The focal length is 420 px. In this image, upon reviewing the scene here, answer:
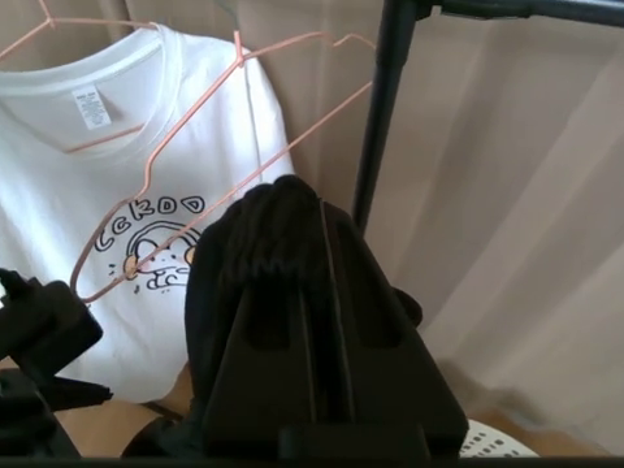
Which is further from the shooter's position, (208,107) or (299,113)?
(299,113)

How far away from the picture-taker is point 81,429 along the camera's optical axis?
3.772 ft

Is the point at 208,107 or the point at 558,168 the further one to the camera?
the point at 558,168

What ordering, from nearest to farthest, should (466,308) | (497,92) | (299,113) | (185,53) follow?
(185,53) → (497,92) → (299,113) → (466,308)

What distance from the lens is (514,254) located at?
763mm

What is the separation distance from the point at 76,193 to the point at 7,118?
0.119 m

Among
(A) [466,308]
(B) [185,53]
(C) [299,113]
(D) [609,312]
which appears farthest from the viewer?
(A) [466,308]

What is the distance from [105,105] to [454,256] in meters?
0.643

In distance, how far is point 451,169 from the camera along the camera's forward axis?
68.0 centimetres

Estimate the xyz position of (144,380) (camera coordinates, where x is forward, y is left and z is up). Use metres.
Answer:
(0.849, 0.344, -0.302)

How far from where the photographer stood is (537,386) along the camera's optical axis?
107.4 centimetres

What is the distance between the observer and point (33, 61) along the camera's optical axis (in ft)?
2.484

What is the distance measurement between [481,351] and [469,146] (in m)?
0.599

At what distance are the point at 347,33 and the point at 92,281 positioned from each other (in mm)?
499

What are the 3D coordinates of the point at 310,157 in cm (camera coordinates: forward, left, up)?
(74.2, 0.3, 13.3)

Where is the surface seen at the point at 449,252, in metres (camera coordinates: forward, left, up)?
(0.819, -0.257, -0.035)

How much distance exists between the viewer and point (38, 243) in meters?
0.497

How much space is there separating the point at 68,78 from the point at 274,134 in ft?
0.896

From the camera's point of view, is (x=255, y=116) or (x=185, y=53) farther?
(x=255, y=116)

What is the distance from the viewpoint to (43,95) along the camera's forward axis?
0.406m

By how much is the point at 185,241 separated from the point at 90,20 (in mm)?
401

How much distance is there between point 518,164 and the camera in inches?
24.50

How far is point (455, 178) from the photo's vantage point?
2.264 ft
